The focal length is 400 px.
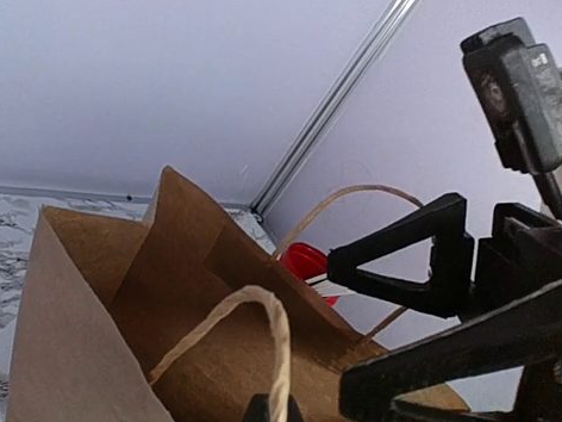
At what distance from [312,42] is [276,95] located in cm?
12.8

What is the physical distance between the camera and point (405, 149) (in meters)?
0.759

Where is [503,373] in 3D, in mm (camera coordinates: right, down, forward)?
(390, 286, 594)

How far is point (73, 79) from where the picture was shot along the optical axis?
0.514 meters

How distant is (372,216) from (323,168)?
163 millimetres

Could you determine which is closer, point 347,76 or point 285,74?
point 285,74

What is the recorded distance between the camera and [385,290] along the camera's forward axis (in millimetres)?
203

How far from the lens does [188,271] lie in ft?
0.700

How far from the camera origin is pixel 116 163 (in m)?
0.669

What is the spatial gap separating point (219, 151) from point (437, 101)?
1.449ft

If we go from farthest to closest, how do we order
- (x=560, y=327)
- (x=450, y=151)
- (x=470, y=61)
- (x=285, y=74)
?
(x=285, y=74) → (x=450, y=151) → (x=470, y=61) → (x=560, y=327)

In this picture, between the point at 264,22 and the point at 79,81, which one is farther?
the point at 264,22

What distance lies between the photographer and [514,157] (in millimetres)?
130

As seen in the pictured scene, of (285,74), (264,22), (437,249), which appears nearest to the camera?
(437,249)

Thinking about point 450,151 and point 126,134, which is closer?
point 126,134

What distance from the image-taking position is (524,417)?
0.317 feet

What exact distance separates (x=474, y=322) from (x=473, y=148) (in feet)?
2.145

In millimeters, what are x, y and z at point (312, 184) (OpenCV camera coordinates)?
(71, -60, 907)

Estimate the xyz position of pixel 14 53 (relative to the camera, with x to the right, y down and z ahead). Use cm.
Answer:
(-35.9, -21.1, 43.1)

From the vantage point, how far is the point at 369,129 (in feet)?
2.673

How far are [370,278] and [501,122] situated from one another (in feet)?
0.339

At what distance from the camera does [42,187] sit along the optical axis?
593 millimetres

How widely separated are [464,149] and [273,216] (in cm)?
48.3
